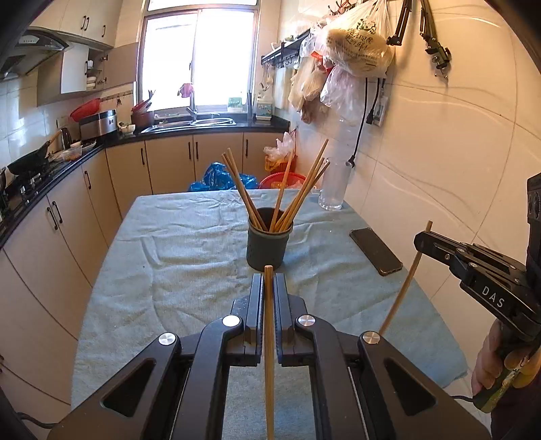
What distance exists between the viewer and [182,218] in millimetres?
524

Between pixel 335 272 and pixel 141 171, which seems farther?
pixel 141 171

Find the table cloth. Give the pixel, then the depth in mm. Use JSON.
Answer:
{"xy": [176, 257], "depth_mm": 405}

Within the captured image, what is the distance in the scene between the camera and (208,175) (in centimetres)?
102.7

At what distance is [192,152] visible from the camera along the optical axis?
138.1cm

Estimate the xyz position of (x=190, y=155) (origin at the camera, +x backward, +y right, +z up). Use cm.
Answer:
(-138.6, -57.4, 51.4)

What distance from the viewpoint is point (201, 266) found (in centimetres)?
39.6

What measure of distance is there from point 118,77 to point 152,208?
1.83 m

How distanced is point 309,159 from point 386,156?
2.098 ft

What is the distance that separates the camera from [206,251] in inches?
17.04

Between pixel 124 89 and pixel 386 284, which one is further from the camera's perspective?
pixel 124 89

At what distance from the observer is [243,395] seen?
0.21 meters

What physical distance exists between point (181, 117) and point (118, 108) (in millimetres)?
689

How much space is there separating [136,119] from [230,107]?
899 millimetres

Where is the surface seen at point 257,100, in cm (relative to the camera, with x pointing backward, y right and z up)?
(-164.6, -9.9, 113.2)

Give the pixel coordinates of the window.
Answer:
[200,61]

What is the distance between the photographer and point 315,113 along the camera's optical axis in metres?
1.03

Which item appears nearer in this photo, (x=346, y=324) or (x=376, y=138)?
(x=346, y=324)

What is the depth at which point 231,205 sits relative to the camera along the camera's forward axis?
602 mm
